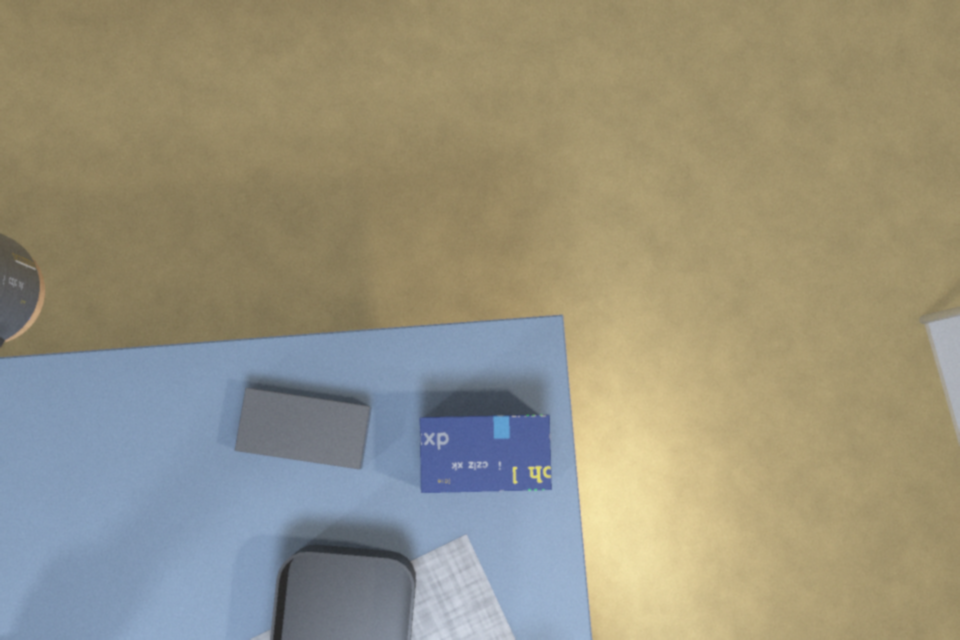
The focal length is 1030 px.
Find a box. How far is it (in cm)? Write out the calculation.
Position in the image: (485, 453)
Opposite edges: (420, 455), (550, 452)
Apparent size = sqrt((550 - 420)^2 + (455 - 452)^2) = 130 px
Actual size ≈ 11.4 cm
Depth = focal length * actual size / apparent size = 1030 * 11.4 / 130 = 90.3 cm
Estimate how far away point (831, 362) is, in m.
1.801
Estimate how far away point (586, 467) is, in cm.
176.4
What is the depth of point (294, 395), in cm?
95.1
